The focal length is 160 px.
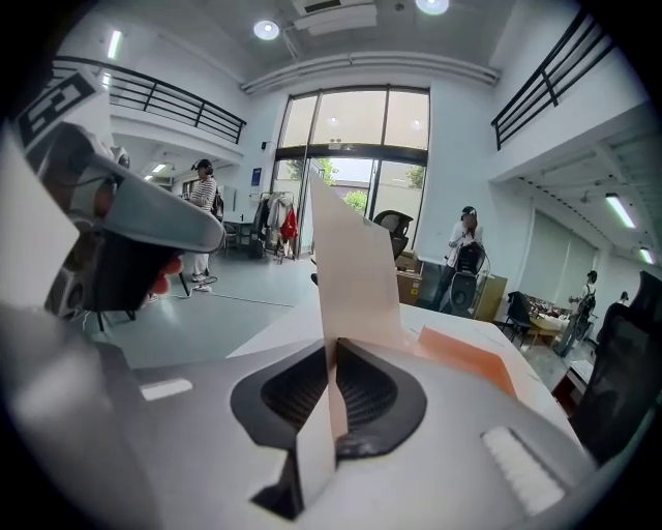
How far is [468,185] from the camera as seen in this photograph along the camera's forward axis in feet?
6.596

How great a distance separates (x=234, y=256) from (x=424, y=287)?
382.2cm

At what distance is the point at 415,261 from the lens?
229.8cm

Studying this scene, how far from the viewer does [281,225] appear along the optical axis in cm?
305.5

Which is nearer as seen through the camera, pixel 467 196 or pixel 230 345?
pixel 230 345

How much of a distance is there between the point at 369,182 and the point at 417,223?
1.268 metres

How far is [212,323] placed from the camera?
1203 millimetres

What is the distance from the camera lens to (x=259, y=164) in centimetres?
323.4

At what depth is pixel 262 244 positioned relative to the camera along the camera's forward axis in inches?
131.48

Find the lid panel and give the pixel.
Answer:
[347,269]

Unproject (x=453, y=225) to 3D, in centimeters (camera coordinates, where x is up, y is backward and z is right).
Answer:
(64.5, -223.3, 203.6)

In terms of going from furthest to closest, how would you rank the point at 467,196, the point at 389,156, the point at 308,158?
the point at 308,158 → the point at 389,156 → the point at 467,196

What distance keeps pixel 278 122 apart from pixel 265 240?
300.6cm

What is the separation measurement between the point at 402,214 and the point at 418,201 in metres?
2.238

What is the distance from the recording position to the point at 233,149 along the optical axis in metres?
3.048

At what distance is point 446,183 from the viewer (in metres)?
2.173

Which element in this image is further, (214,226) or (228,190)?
(228,190)

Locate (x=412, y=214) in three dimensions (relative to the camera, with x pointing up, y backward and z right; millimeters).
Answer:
(915, -2708, 1487)
